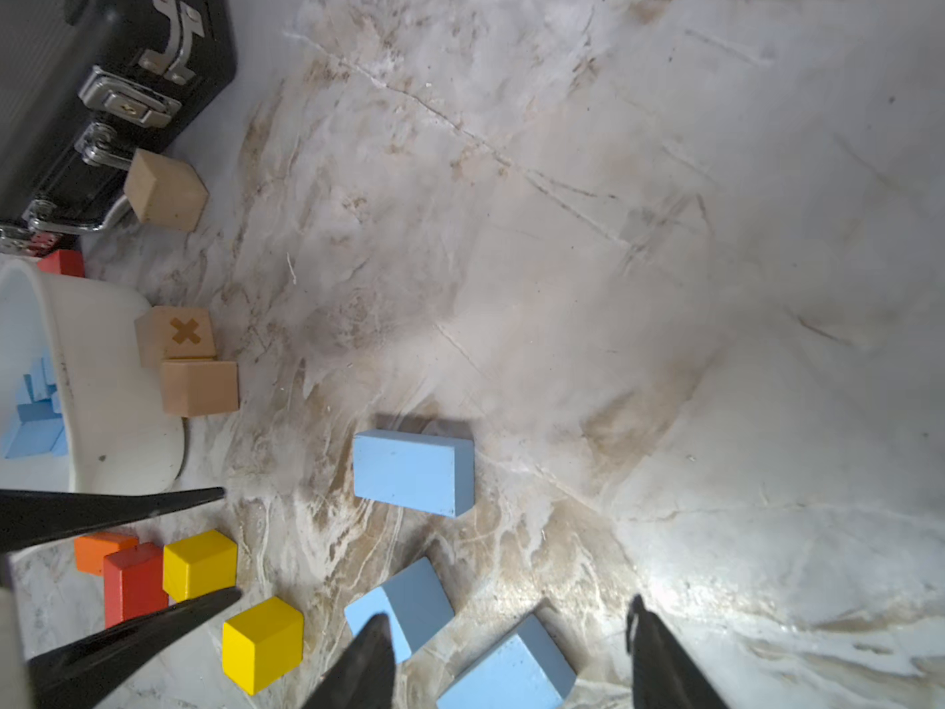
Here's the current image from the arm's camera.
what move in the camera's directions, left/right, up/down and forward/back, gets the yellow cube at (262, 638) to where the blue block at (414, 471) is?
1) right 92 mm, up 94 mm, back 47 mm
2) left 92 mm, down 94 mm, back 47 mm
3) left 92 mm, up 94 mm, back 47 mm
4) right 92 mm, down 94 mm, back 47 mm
1
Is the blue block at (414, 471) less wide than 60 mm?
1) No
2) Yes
2
